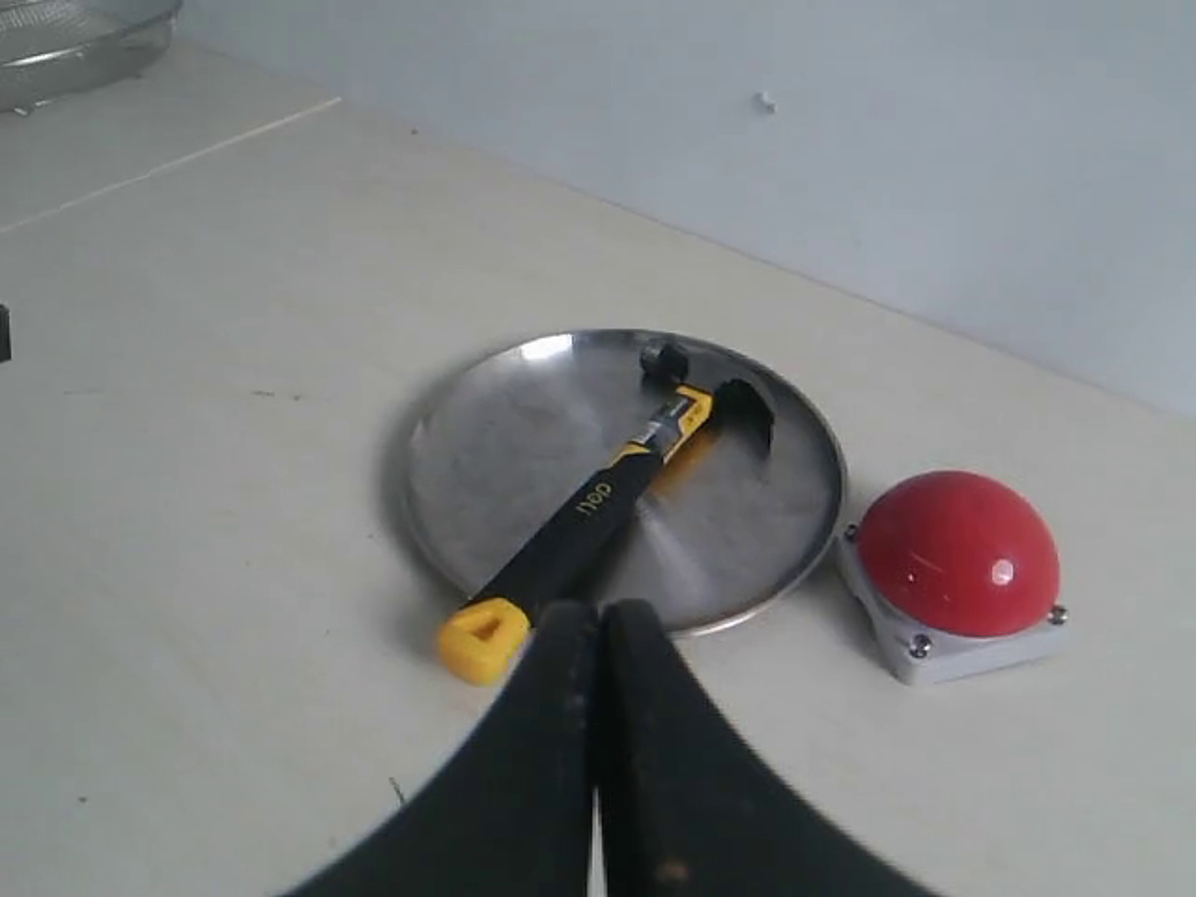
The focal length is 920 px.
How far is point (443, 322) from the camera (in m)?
0.678
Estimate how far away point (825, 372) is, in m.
0.637
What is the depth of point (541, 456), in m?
0.568
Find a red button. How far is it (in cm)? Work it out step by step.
Location: (957, 550)
Opposite edges: (958, 471), (958, 634)
Apparent span = 634 − 471 = 163 px
True span ≈ 7.8 cm
Depth = focal length × true span ÷ apparent span = 920 × 7.8 ÷ 163 = 44.0 cm
